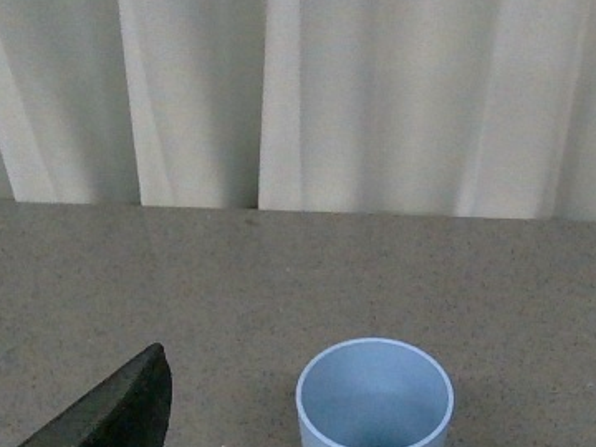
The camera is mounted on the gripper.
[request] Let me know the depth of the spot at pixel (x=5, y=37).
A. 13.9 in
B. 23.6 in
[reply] B
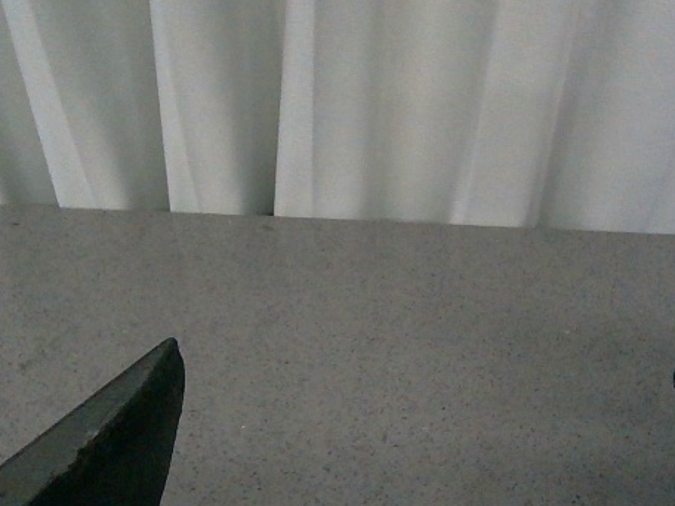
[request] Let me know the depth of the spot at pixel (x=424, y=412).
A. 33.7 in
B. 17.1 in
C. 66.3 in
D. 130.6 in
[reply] B
